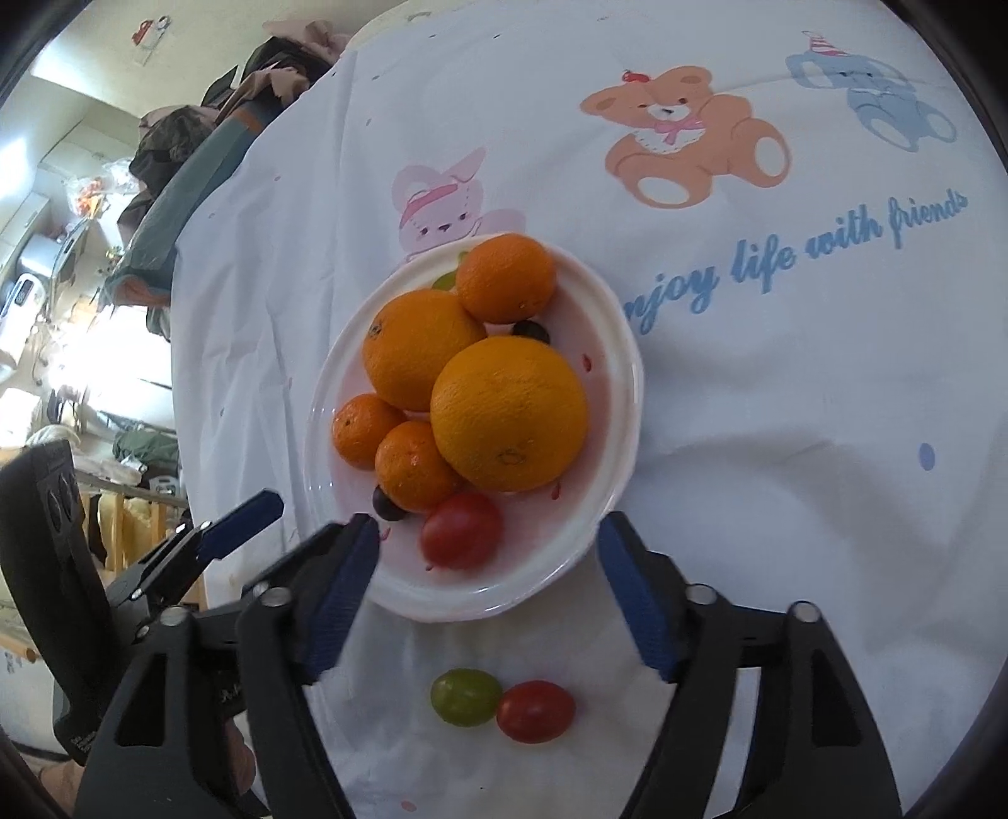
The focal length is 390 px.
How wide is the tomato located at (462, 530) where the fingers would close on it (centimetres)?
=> Just about 3.5 cm.
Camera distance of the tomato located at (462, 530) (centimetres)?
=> About 15.6 cm.
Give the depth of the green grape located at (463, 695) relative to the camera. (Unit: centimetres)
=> Maybe 14.1 cm.
